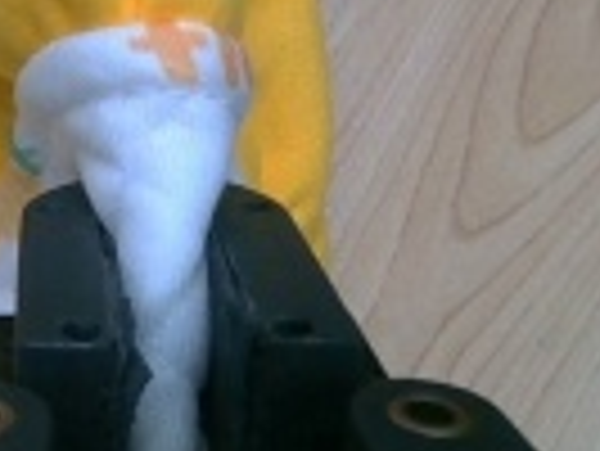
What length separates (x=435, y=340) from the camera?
0.662 feet

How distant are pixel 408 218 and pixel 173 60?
0.124 metres

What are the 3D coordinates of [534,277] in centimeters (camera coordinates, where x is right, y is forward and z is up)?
(4.4, 21.3, -1.0)

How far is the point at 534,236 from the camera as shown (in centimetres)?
21.7

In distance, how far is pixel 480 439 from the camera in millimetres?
75

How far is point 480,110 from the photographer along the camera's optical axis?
0.226 metres

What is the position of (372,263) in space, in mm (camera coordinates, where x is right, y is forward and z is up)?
(13, 204, -8)

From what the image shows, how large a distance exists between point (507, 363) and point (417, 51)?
70mm

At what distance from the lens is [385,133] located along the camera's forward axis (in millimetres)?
217

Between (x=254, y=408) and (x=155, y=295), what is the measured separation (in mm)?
16

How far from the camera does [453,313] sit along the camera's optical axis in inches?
8.08

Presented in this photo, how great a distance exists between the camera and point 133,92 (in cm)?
9.1

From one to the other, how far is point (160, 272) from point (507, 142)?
146 mm

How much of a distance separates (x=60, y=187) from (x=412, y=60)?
0.460 feet

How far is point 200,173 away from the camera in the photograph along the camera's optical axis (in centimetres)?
9.4

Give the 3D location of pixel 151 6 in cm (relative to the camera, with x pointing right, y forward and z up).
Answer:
(-1.4, 9.3, 2.1)

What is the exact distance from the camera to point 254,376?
0.260 ft
